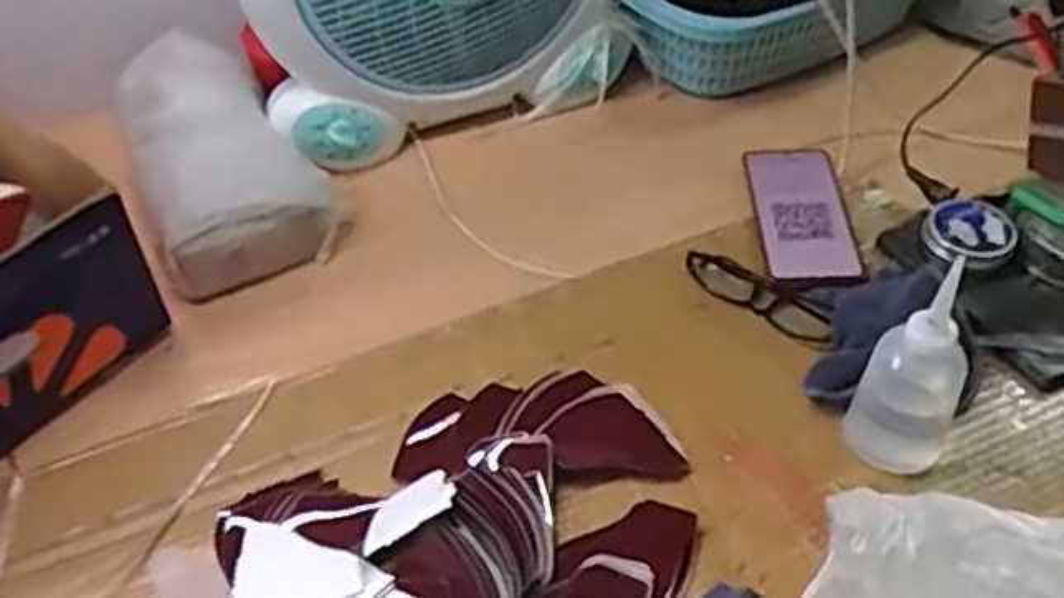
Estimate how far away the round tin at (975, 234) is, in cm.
82.1
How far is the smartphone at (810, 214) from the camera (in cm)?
86.9
